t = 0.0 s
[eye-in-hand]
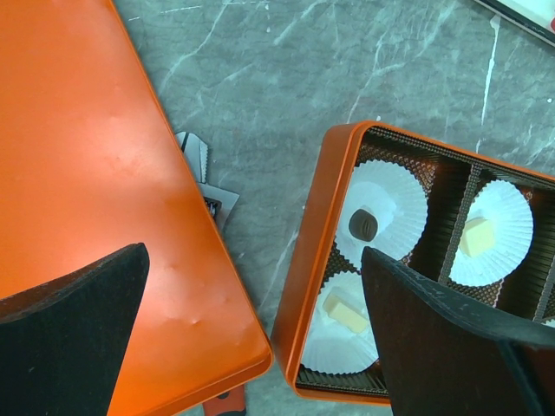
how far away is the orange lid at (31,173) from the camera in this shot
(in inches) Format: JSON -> {"estimate_in": 9.7}
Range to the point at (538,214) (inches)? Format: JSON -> {"estimate_in": 13.2}
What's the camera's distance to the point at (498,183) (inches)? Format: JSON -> {"estimate_in": 12.3}
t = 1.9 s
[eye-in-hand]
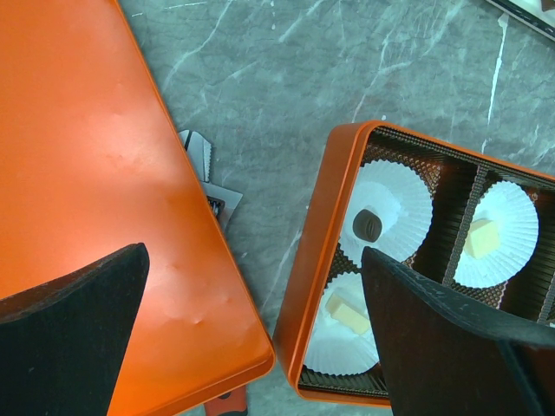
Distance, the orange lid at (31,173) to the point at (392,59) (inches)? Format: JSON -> {"estimate_in": 11.0}
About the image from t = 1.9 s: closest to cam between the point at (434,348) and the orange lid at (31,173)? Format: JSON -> {"estimate": "point at (434,348)"}
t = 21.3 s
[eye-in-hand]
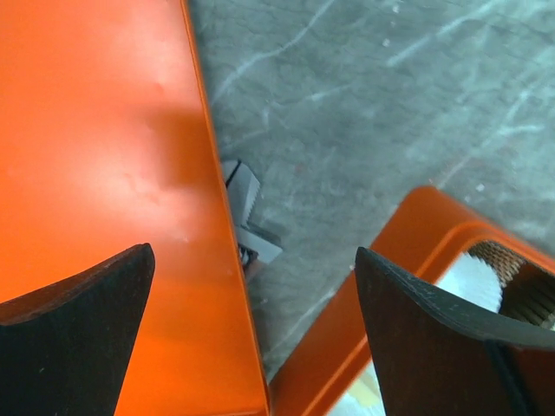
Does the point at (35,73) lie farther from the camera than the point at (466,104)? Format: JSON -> {"estimate": false}
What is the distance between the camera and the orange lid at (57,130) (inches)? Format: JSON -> {"estimate_in": 7.1}
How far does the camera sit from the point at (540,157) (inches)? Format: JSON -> {"estimate_in": 9.3}
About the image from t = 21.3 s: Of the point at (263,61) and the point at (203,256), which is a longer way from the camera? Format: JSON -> {"estimate": "point at (203,256)"}
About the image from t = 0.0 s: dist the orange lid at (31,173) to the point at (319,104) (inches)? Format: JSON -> {"estimate_in": 8.4}
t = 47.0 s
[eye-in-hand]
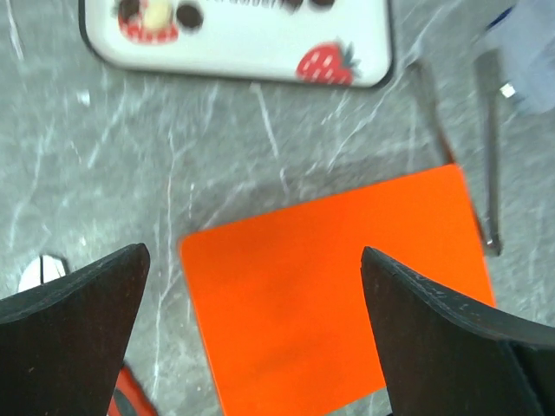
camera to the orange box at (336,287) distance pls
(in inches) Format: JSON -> {"estimate_in": 14.2}
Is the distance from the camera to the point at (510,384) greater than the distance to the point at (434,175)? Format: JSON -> {"estimate": false}
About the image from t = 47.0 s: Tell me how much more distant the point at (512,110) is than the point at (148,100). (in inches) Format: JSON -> {"estimate_in": 6.3}
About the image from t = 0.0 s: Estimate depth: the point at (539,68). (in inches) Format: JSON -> {"estimate_in": 13.5}
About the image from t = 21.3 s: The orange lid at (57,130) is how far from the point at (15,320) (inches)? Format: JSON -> {"estimate_in": 5.4}
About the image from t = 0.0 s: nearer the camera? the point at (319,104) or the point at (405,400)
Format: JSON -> {"estimate": "point at (405,400)"}
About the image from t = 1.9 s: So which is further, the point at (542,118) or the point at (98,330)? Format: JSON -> {"estimate": "point at (542,118)"}
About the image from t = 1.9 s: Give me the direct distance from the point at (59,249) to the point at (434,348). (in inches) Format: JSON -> {"estimate_in": 10.0}
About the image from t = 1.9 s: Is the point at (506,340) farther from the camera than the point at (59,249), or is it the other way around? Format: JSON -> {"estimate": "point at (59,249)"}
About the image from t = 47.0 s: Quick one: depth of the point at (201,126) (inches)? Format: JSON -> {"estimate_in": 15.8}
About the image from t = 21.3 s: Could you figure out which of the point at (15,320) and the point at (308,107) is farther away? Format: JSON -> {"estimate": "point at (308,107)"}
